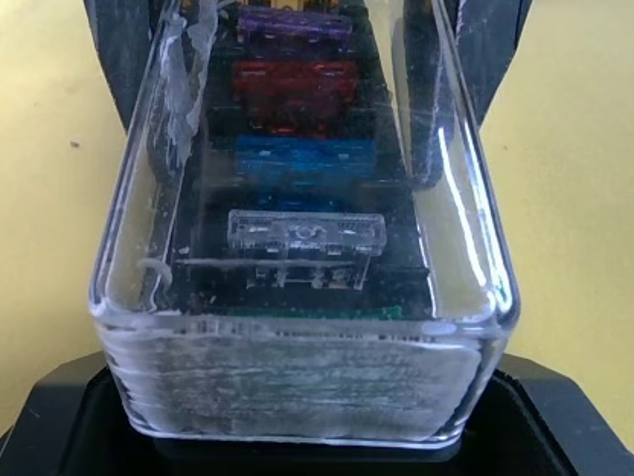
- If I'm looking through this camera, how far away is the purple fuse at (305, 34) in centimetres?
= 8.9
- What would the purple fuse at (305, 34) measure tip to tip in centimetres?
= 1.6
